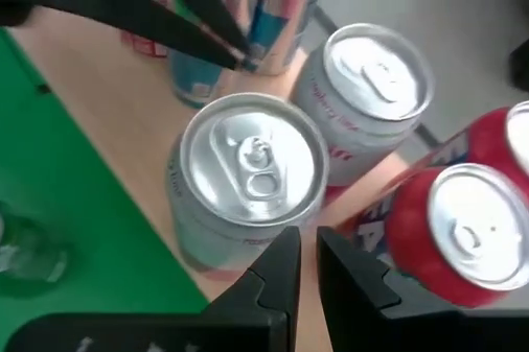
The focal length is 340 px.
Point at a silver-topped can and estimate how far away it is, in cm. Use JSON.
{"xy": [248, 171], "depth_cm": 11.8}
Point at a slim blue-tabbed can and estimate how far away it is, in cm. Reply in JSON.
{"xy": [282, 16], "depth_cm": 22.8}
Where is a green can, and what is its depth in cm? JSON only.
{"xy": [8, 262], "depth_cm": 22.9}
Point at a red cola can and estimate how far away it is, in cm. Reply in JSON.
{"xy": [450, 229], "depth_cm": 13.4}
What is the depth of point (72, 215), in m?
0.346
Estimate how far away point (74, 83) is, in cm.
24.4
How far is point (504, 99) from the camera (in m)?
1.826
